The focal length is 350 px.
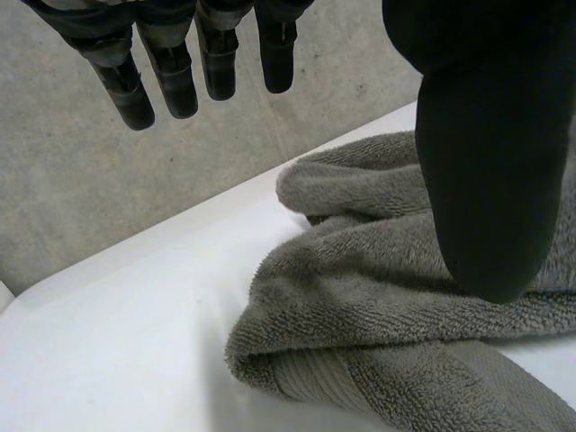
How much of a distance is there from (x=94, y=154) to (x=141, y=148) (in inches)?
3.16

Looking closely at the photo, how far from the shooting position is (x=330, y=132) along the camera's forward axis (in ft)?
2.474

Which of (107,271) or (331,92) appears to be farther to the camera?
(331,92)

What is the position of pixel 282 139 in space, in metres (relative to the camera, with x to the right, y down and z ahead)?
(-0.014, -0.164, 0.724)

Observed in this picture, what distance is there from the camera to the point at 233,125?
68.5cm

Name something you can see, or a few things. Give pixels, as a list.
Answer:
- towel (360,298)

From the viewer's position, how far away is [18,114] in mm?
568

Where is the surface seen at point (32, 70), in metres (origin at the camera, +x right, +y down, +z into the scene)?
(-0.409, -0.237, 0.559)

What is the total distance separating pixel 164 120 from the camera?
0.641 meters

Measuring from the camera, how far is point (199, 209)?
0.667 m

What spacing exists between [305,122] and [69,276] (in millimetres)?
521

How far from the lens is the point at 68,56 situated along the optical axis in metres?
0.569

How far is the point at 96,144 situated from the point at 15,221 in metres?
0.192

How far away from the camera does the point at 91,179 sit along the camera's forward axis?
627 mm

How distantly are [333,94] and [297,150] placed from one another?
13.8cm

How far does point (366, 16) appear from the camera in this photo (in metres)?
0.713
